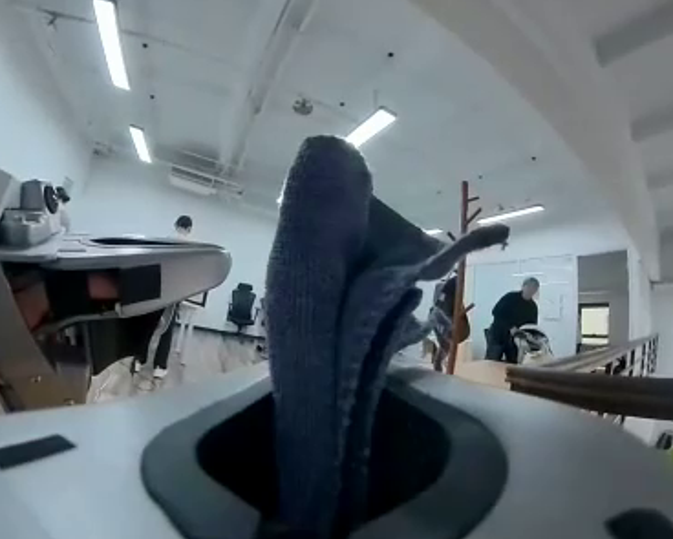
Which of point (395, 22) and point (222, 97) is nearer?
point (395, 22)

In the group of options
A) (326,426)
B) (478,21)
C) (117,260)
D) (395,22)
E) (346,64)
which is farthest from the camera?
(346,64)

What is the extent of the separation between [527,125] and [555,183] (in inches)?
68.22

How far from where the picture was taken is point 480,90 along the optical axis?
8.305ft

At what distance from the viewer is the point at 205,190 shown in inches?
186.89

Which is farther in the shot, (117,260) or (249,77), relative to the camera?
(249,77)

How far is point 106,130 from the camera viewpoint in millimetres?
3594

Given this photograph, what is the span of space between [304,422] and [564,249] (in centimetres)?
523.9

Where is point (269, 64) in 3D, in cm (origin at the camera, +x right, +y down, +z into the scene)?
(-68.3, -209.5, 233.9)

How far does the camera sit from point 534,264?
418.5cm

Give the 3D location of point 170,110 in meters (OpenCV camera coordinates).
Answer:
(-2.411, -2.248, 3.217)

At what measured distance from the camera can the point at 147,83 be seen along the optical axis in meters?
2.65

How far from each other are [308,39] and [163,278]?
3.03 m

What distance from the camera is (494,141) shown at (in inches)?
131.74

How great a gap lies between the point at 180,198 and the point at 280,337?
563.6 cm

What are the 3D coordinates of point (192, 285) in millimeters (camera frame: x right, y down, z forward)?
(-80, 11, 146)

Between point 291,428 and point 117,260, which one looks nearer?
point 291,428

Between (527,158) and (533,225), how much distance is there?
131.5 centimetres

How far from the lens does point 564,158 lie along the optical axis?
3298mm

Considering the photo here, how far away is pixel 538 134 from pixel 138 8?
4.93 meters

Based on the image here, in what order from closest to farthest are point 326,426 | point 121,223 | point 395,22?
point 326,426
point 395,22
point 121,223

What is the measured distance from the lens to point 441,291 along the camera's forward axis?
3.629 feet

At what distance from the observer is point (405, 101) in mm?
2919
